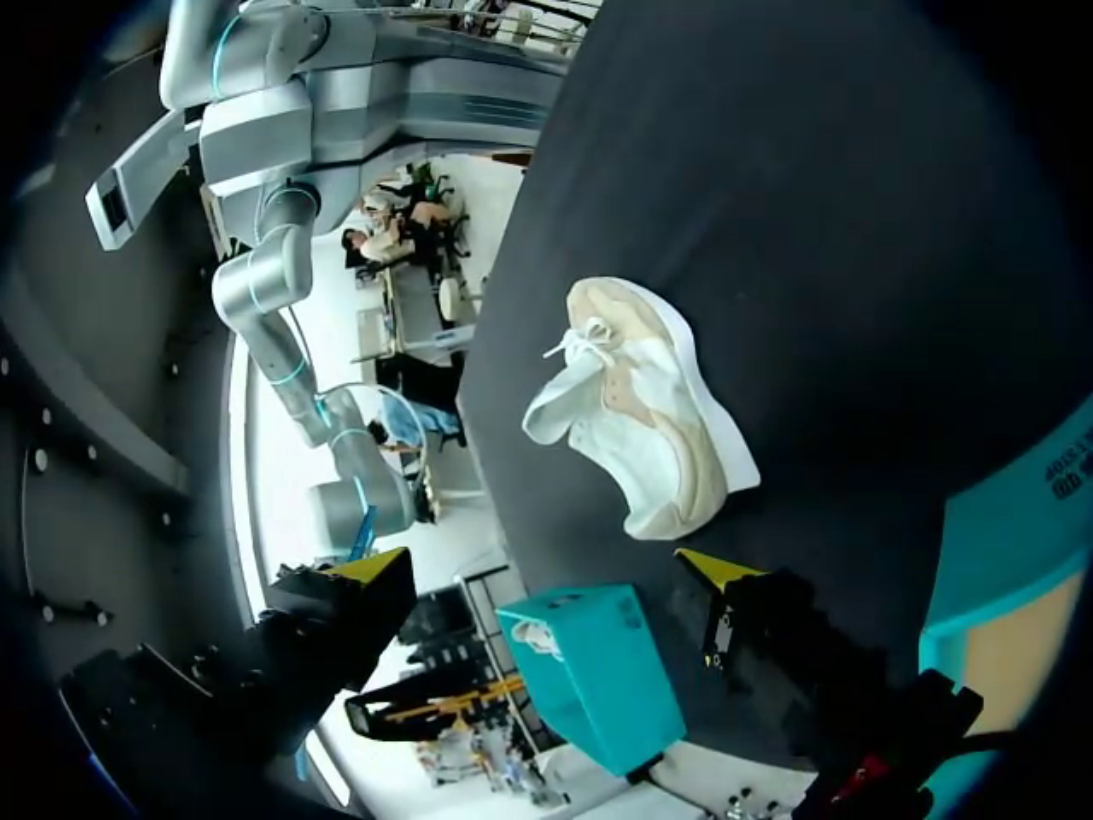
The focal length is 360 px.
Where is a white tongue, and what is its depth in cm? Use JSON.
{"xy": [567, 397], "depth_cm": 27.8}
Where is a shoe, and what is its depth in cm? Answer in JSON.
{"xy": [636, 409], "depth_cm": 27.2}
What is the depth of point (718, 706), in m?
0.325
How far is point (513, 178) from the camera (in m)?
2.181
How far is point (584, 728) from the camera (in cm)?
50.6
